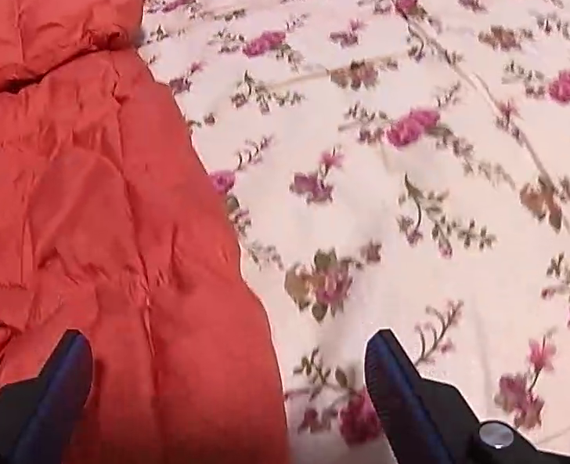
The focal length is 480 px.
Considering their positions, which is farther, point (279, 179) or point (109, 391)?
point (279, 179)

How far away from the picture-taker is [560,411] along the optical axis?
13.4 cm

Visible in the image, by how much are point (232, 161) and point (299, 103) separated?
0.168ft

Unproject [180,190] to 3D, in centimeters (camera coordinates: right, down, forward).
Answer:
(-4.5, -1.8, 20.2)

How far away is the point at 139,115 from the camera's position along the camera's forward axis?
234mm

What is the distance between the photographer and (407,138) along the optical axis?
0.719 feet

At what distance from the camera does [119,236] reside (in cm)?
18.4

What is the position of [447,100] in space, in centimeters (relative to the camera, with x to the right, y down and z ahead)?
(8.4, -6.6, 23.0)

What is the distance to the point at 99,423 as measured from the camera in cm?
13.5

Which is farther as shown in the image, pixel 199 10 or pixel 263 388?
pixel 199 10

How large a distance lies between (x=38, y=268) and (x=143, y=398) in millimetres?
75

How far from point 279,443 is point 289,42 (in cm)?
23.4

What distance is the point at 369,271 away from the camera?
0.180 metres

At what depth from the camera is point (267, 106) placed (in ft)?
0.819

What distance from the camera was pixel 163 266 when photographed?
177mm

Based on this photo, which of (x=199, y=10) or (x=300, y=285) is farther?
(x=199, y=10)

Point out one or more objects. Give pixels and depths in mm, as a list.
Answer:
- bed (500,70): 239 mm

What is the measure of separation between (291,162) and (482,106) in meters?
0.102
